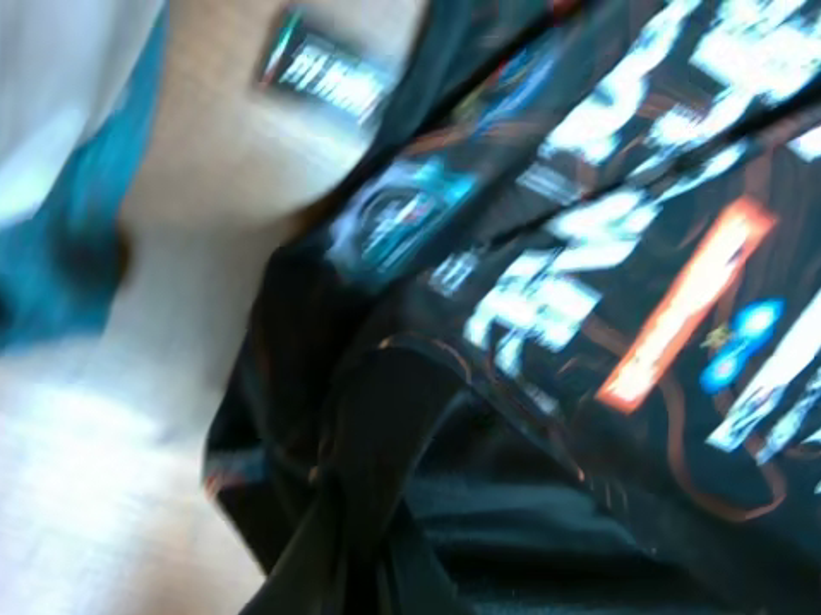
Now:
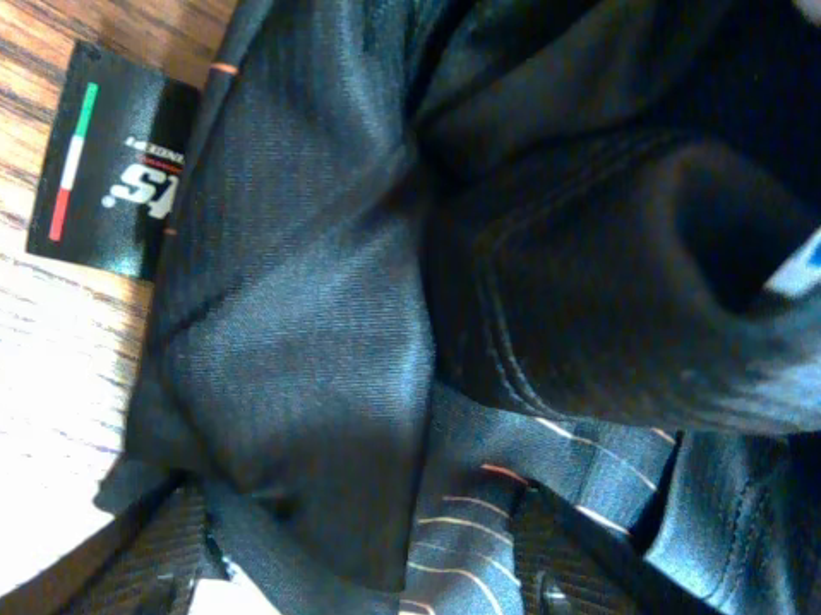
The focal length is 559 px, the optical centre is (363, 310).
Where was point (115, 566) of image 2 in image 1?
on the gripper
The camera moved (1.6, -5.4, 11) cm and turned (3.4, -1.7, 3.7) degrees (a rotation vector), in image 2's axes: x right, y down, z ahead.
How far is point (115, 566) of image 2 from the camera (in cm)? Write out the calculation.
In image 1: it moves with the camera, so can't triangulate
Estimated depth: about 6.4 cm
